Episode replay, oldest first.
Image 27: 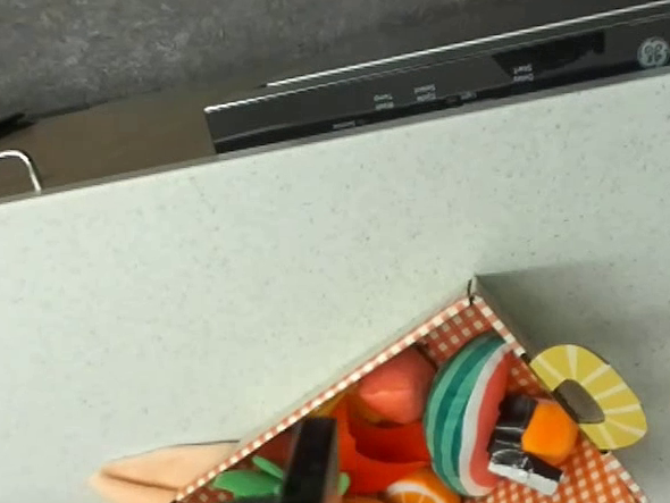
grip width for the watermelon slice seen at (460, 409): 5 cm.
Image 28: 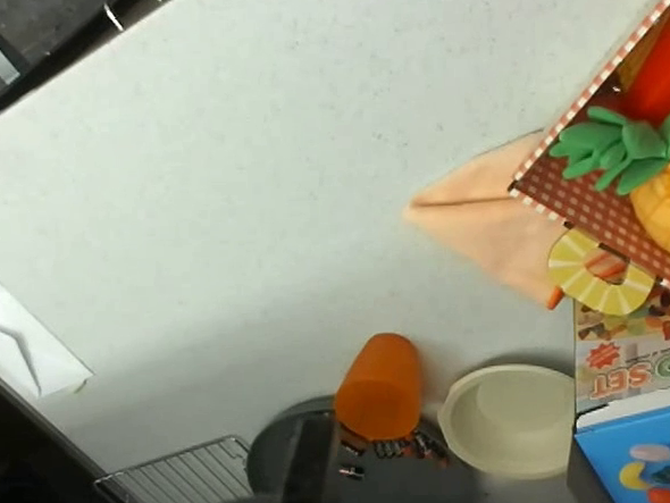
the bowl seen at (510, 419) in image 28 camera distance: 84 cm.
